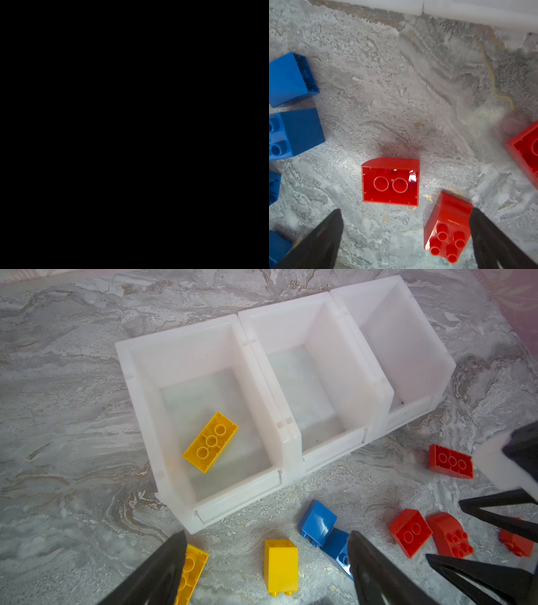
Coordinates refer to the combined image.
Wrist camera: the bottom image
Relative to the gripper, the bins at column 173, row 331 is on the left.
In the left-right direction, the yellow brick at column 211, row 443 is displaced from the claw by 6.4 cm left.
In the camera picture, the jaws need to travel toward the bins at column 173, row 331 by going up.
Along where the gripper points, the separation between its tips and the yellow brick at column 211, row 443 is 13.5 cm.
